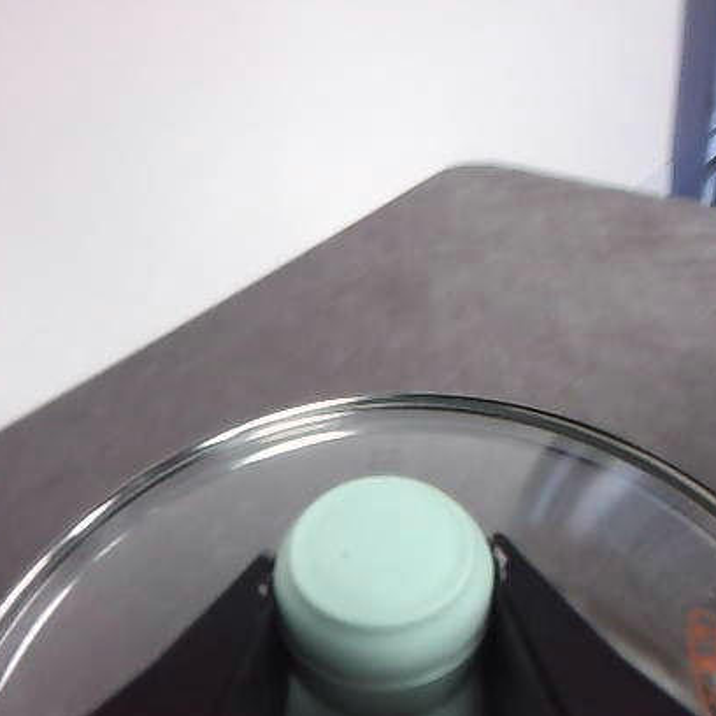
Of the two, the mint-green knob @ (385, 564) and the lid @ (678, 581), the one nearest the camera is the mint-green knob.
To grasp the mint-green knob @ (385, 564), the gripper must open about 2.8 cm.
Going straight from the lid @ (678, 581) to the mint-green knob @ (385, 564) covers 7.7 cm.
